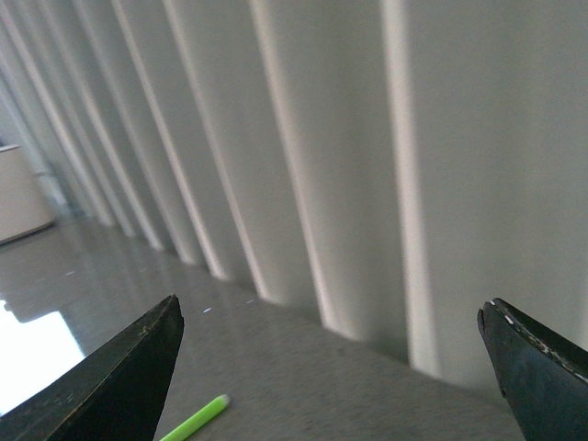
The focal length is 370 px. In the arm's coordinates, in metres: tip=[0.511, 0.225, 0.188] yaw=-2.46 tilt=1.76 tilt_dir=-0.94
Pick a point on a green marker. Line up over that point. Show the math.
Green marker: at (195, 424)
Where the gripper would land: below the image
Offset right in the image ≈ -0.185 m
Offset up in the image ≈ 0.238 m
Image right, in the arm's axes = (cos(yaw), sin(yaw)) = (cos(-2.46), sin(-2.46)) = (-0.777, -0.630)
Image up, in the arm's axes = (-sin(yaw), cos(yaw)) = (0.630, -0.777)
Move = offset right × image right + offset up × image up = -0.185 × (-0.777, -0.630) + 0.238 × (0.630, -0.777) = (0.294, -0.068) m
Target = tip + move = (0.511, 0.225) + (0.294, -0.068) = (0.805, 0.157) m
Distance to move = √(0.294² + (-0.068)²) = 0.302 m
Already lined up (within 0.02 m)? 0.302 ≥ 0.02, so no
